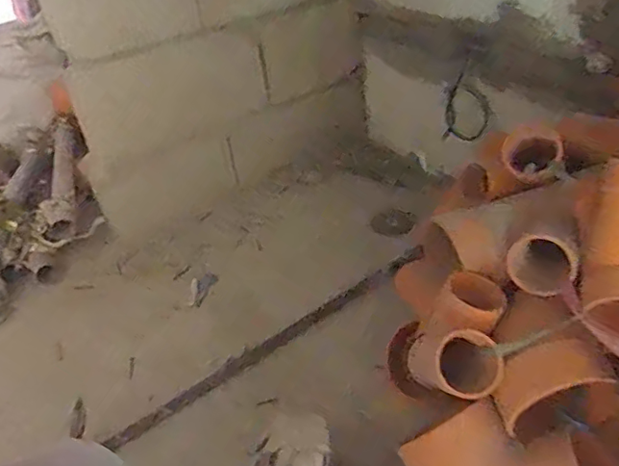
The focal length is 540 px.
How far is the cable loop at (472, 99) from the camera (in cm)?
106.1
